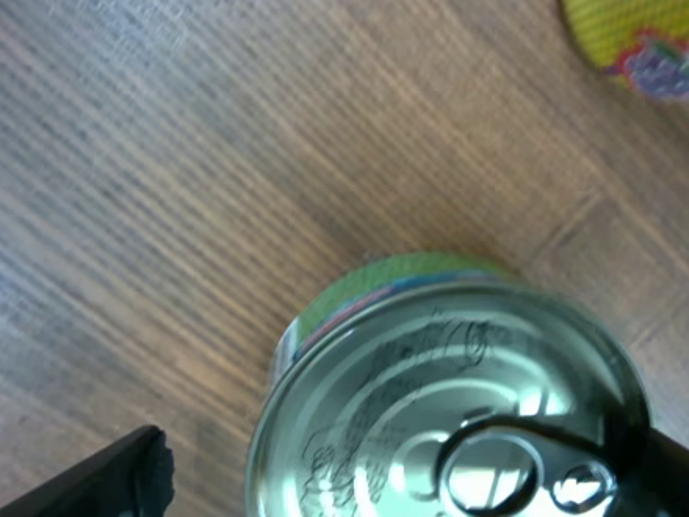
Input: Where's the tin can @ 685,44 relative to the claw, left or right?
Output: right
Input: How big is the sideways gap from the hand to the round metal can @ 431,348, and which way in metres? Positive means right.
Output: 0.007
Input: How far does the TCP still need to travel forward to reach the level of the tin can @ 685,44 in metres?
Output: 0.017
Input: From the wrist camera's point of view, how high or low is the round metal can @ 431,348 relative to the gripper's aim in metres? Positive means down.
Output: -0.025
